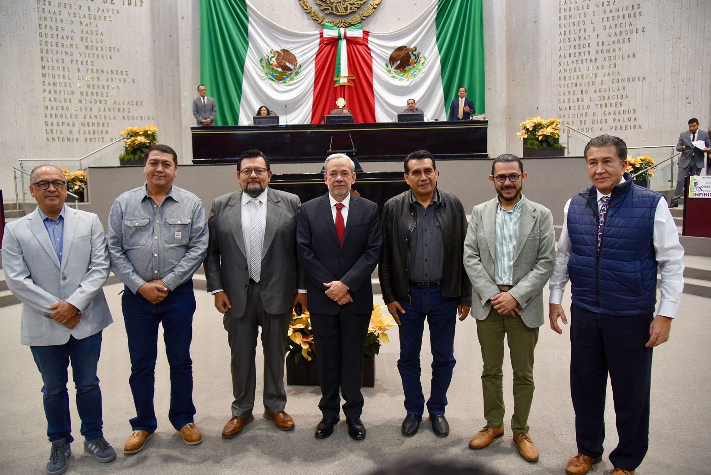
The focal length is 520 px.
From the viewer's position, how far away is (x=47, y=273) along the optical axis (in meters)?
2.50

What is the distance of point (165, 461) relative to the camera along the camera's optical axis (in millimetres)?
2560

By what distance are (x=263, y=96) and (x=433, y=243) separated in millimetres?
8855

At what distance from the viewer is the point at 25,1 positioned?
9636 mm

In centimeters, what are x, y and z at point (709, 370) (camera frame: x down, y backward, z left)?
(93, -365, -249)

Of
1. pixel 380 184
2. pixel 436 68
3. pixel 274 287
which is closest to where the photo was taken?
pixel 274 287

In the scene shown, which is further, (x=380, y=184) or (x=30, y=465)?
(x=380, y=184)

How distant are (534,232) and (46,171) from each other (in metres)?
2.42

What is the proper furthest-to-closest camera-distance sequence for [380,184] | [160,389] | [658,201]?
[380,184] → [160,389] → [658,201]

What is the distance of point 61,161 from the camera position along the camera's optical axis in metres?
9.81

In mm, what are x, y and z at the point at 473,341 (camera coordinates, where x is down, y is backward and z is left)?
(898, -4476, -1017)

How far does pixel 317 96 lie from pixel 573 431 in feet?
30.4

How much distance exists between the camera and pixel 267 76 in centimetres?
1081

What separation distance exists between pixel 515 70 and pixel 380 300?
24.4 ft

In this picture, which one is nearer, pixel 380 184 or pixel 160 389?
pixel 160 389

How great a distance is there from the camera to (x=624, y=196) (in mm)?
2303

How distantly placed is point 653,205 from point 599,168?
27 cm

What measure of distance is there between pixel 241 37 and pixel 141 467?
9884 millimetres

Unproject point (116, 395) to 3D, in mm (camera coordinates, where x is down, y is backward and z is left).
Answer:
(1033, -3365, 1565)

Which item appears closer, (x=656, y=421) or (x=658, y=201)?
(x=658, y=201)

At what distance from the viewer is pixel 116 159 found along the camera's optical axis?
31.9ft

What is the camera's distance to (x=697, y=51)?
9.38 metres

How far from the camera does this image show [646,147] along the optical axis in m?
9.09
